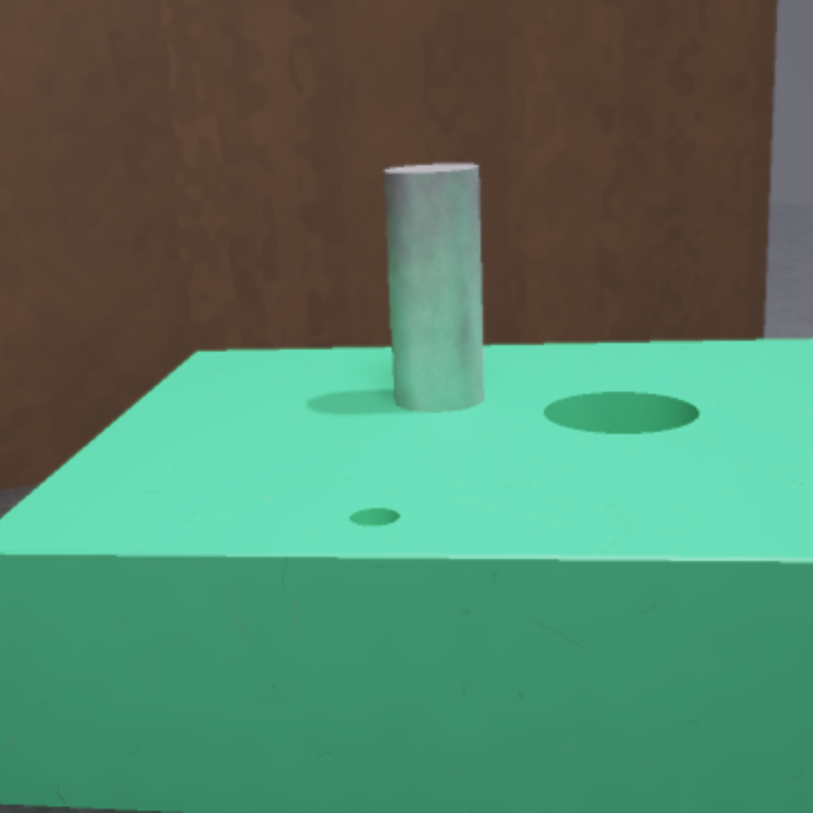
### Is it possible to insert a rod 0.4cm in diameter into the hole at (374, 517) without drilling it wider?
Yes.

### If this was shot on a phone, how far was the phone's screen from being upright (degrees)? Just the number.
16

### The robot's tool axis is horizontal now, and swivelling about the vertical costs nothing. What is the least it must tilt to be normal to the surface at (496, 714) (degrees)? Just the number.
0

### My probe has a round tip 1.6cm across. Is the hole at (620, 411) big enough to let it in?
Yes.

